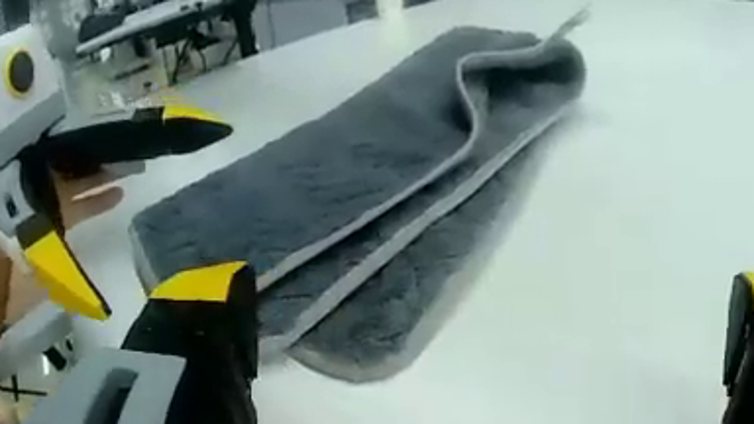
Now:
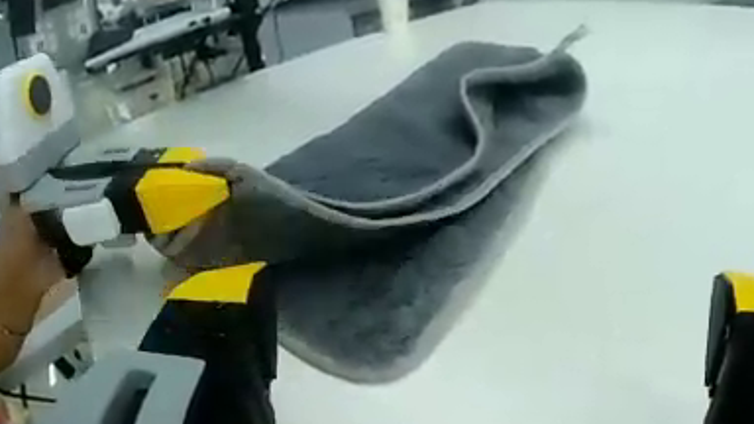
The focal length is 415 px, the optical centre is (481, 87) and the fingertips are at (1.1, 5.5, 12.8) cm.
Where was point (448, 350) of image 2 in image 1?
[442, 345]
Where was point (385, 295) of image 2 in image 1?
[375, 288]
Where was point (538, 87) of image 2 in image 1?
[536, 73]
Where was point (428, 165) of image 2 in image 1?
[422, 153]
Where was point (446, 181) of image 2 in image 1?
[440, 169]
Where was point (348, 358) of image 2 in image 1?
[336, 355]
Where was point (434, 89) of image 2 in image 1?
[430, 74]
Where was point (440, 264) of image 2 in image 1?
[432, 255]
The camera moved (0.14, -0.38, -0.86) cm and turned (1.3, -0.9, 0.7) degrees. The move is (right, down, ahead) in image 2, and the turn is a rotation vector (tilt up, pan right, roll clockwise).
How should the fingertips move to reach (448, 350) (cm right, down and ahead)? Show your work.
In image 1: (442, 345)
Lens distortion: too large to triangulate
Depth by eye ≈ 14.9 cm
Right of the camera ≈ -1.4 cm
Down from the camera ≈ 11.1 cm
From the fingertips = (right, down, depth) − fingertips = (-1.4, 11.1, 14.9) − (1.1, 5.5, 12.8) = (-2.5, 5.6, 2.1) cm
Would the fingertips close on that exact spot? no
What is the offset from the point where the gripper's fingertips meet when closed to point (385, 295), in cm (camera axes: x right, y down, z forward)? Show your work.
In image 1: (375, 288)
Lens distortion: too large to triangulate
Depth by eye ≈ 17.2 cm
Right of the camera ≈ -4.4 cm
Down from the camera ≈ 9.7 cm
From the fingertips = (right, down, depth) − fingertips = (-4.4, 9.7, 17.2) − (1.1, 5.5, 12.8) = (-5.5, 4.2, 4.4) cm
Would the fingertips close on that exact spot? no
